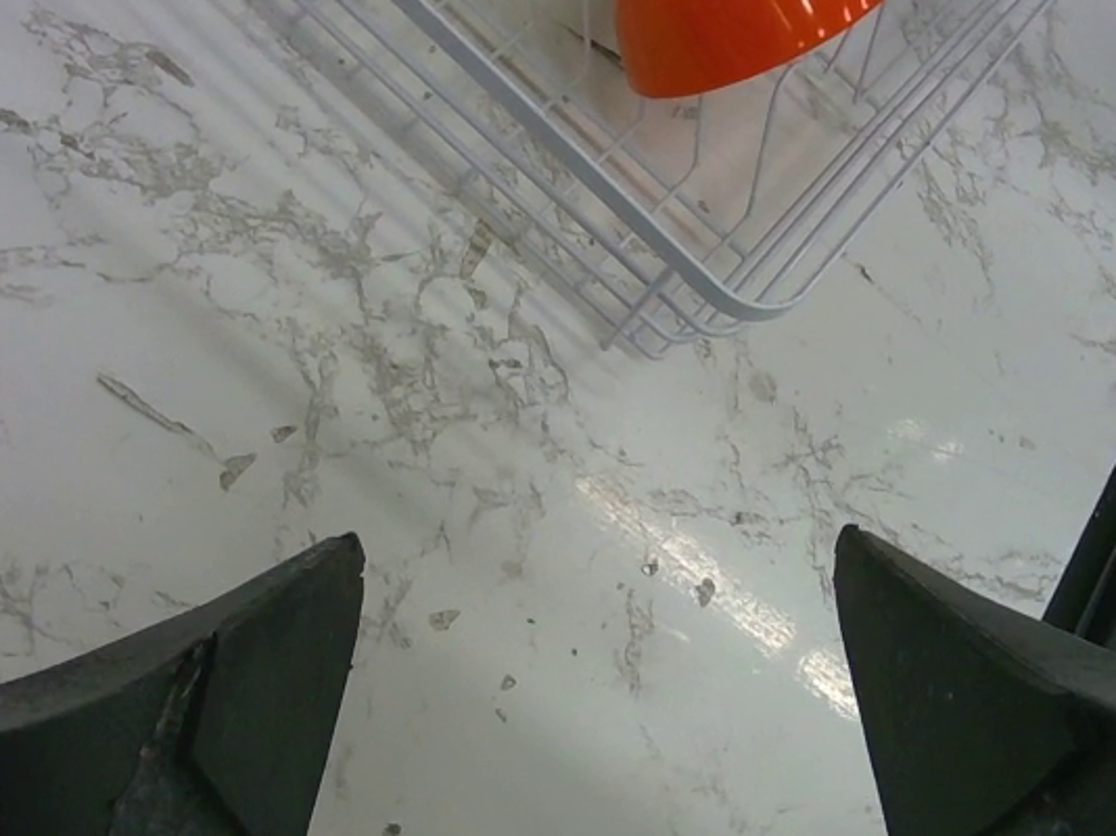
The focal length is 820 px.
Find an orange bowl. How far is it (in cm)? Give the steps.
Location: (711, 17)
Edge pixels: (617, 21), (855, 21)
Apparent size = 855 − 617 = 238 px
True size ≈ 8.5 cm
Depth = focal length × true size / apparent size = 820 × 8.5 / 238 = 29.3 cm
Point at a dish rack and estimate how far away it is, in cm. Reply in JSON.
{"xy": [688, 218], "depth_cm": 36.4}
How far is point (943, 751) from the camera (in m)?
0.101
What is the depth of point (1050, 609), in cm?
37.4
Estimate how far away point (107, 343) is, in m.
0.290
